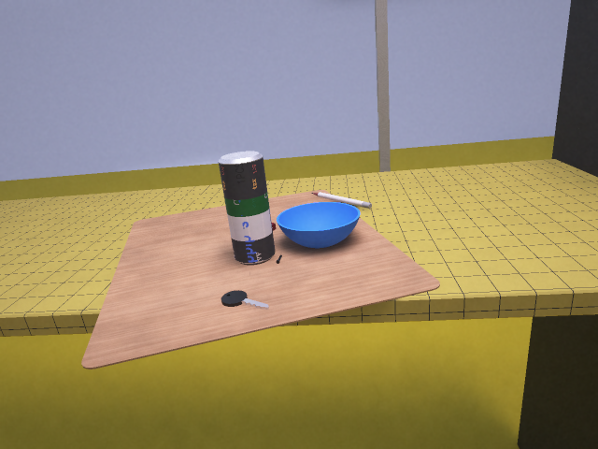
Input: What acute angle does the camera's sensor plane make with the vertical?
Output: 21°
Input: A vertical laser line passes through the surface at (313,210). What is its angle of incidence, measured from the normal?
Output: 66°
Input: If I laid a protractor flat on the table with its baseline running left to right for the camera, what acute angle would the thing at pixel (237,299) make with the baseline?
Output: 17°
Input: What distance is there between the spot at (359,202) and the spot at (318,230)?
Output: 197mm
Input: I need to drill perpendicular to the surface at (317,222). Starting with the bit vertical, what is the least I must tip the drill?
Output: 46°
